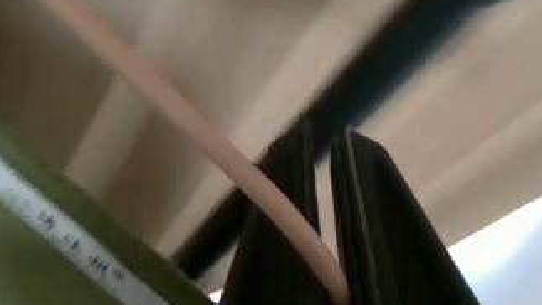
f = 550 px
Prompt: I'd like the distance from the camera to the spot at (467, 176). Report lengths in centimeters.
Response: 88.7 cm.

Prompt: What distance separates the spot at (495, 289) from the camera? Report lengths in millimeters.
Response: 989 mm.

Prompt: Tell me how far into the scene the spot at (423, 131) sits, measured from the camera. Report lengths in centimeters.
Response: 75.0 cm.

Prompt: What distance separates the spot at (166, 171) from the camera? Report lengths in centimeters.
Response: 67.4 cm.

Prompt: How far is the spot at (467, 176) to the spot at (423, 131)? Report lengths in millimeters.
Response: 189 mm.

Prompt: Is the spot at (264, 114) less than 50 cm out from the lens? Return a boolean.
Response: False

